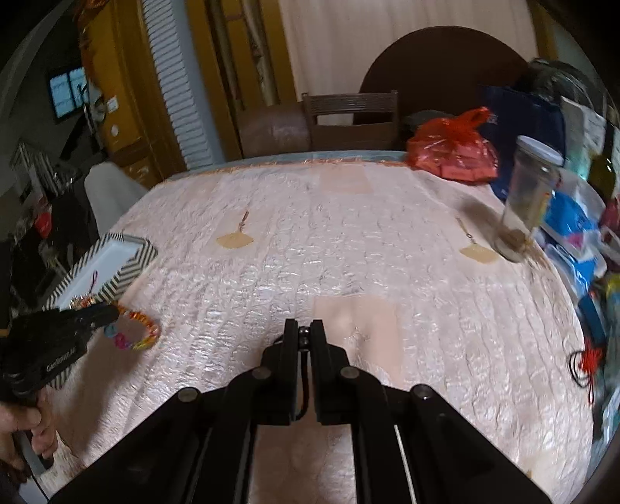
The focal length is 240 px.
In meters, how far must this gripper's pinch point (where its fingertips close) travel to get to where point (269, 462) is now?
0.133

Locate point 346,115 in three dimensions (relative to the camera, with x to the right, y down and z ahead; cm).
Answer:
(23.1, -74.0, 98.9)

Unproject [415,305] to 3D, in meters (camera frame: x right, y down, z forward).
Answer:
(0.128, 0.045, 0.237)

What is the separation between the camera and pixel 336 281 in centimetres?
28.3

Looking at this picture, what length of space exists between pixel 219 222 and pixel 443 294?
388 millimetres

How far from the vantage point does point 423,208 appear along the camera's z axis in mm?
364

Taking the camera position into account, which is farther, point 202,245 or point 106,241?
point 106,241

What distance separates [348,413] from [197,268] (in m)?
0.328

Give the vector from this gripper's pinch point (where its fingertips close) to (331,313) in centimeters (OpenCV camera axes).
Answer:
(3.3, 1.5, 12.2)

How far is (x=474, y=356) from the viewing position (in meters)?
0.179

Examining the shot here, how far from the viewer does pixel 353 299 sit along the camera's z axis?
0.259 metres

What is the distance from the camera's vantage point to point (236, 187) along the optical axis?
536 millimetres

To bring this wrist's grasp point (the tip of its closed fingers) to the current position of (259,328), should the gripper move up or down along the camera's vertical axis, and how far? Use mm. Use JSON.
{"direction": "down", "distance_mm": 33}

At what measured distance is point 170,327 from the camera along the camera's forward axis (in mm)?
266

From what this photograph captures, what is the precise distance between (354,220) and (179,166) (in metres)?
1.230

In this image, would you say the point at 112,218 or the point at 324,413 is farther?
the point at 112,218

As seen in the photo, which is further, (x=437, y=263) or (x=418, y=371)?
(x=437, y=263)

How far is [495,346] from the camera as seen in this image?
7.00 inches

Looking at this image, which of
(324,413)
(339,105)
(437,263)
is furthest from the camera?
(339,105)

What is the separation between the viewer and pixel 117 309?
0.192 metres

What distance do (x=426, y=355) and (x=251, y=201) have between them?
412 millimetres

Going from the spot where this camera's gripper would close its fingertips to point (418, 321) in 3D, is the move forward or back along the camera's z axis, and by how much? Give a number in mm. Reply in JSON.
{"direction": "forward", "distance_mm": 94}

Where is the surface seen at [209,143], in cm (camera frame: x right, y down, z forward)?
(-49.3, -66.3, 110.8)

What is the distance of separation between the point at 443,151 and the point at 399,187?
15.0cm

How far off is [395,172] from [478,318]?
0.380 metres

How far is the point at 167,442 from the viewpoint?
44 millimetres

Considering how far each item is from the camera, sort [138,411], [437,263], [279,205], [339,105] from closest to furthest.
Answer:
[138,411], [437,263], [279,205], [339,105]
